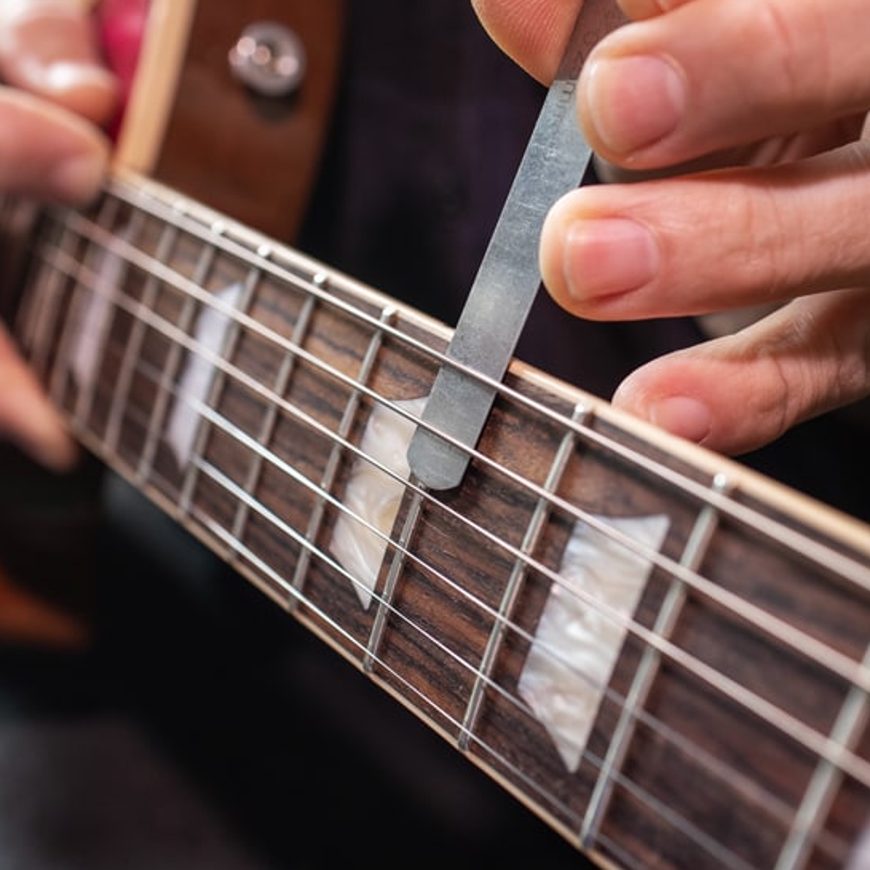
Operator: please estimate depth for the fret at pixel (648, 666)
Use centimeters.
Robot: 15.7 centimeters
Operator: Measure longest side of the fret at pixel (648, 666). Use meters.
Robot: 0.049 meters
